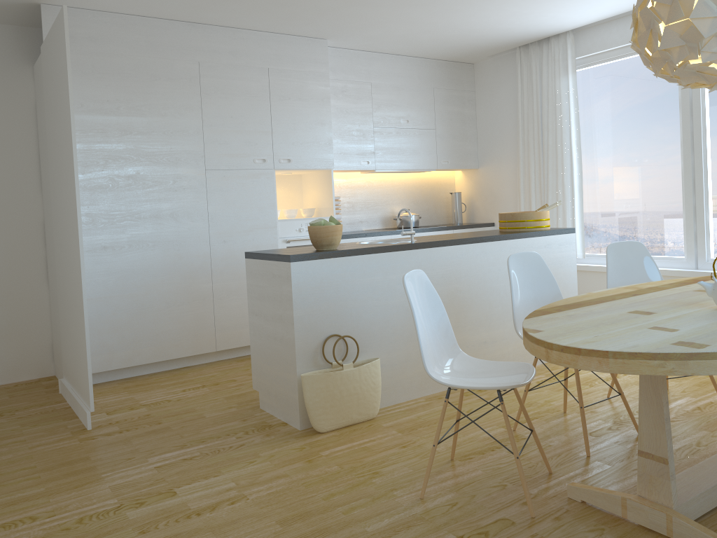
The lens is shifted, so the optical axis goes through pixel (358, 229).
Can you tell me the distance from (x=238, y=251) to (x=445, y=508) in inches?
122

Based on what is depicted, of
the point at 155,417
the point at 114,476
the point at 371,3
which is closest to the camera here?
the point at 114,476

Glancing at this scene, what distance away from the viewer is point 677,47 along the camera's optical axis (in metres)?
2.42

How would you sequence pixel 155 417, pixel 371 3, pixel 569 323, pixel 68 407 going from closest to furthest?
pixel 569 323
pixel 155 417
pixel 68 407
pixel 371 3

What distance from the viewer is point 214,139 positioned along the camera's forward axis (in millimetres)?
4954

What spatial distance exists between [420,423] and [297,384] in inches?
27.6

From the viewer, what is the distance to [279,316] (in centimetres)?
347

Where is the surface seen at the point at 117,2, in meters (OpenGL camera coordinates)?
(-1.68, 1.59, -4.32)

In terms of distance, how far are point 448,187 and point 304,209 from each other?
2101 millimetres

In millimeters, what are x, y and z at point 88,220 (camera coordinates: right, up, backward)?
(-1929, 68, -4430)

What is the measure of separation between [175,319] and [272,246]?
3.26 feet

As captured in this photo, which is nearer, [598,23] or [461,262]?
[461,262]

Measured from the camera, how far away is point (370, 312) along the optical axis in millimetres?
3600

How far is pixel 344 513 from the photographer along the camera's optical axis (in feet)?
7.90

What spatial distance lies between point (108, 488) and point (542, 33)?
504 cm

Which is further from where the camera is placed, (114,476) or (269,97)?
(269,97)

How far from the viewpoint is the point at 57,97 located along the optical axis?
3.82 meters

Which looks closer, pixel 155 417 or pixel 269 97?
pixel 155 417

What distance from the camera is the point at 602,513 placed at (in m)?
2.30

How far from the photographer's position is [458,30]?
5473mm

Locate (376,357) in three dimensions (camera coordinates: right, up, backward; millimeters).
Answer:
(104, -747, -3625)

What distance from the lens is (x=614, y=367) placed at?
5.91 ft

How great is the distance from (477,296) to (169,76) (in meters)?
2.84
